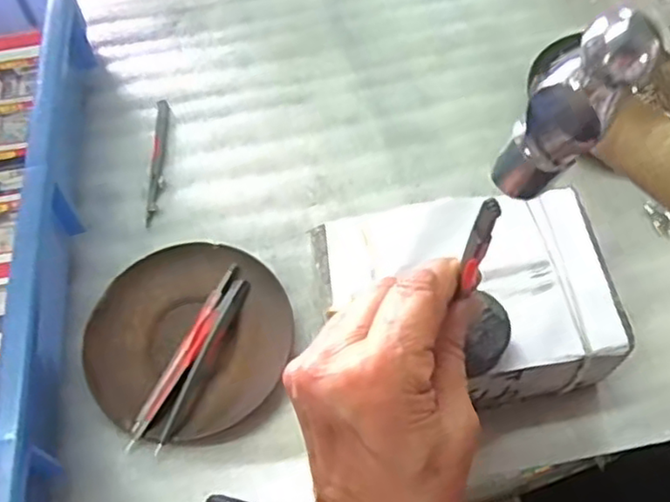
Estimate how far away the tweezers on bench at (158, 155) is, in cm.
44.3
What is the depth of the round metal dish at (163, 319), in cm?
37.0
